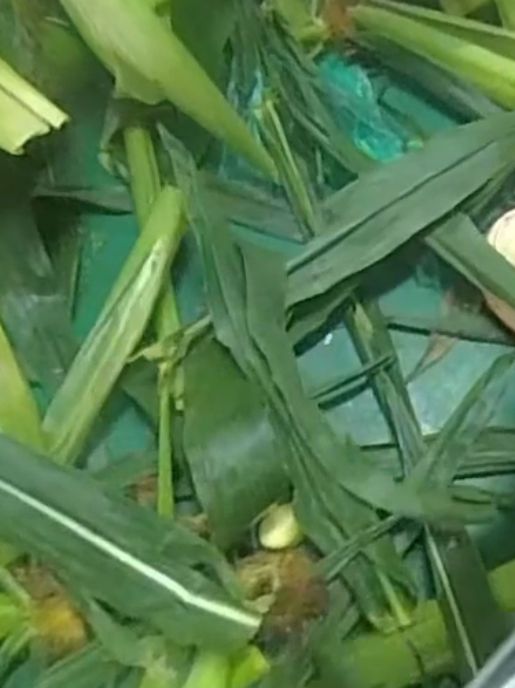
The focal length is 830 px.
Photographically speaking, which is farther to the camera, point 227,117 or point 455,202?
point 227,117

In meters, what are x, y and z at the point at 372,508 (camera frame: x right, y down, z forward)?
(0.053, 0.074, 0.392)

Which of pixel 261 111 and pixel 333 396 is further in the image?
pixel 261 111

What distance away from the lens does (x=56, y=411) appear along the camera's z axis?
456mm

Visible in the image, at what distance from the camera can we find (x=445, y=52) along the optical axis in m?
0.487

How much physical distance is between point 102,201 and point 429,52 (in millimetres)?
223

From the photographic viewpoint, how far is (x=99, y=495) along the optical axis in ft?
1.333

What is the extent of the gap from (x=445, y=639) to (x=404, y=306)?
16.9 centimetres

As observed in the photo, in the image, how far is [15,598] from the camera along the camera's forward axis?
415mm

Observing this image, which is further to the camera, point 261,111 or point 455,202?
point 261,111

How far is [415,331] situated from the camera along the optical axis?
45.5 cm

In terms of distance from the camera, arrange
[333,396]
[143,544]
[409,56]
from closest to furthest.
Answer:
[143,544]
[333,396]
[409,56]

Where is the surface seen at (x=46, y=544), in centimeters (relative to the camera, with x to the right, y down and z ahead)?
(-9.5, 8.9, 39.8)

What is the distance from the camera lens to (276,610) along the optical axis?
1.221 feet

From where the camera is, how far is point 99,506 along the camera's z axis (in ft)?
1.326

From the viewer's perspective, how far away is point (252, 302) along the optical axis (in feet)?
1.364

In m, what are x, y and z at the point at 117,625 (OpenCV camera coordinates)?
(-0.061, 0.122, 0.391)

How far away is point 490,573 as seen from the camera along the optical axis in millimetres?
395

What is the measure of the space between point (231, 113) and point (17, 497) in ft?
0.782

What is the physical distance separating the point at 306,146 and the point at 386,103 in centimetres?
6.7

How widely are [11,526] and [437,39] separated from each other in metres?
0.361

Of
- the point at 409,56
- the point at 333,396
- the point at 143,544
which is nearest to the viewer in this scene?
the point at 143,544

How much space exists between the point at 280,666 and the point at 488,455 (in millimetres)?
141
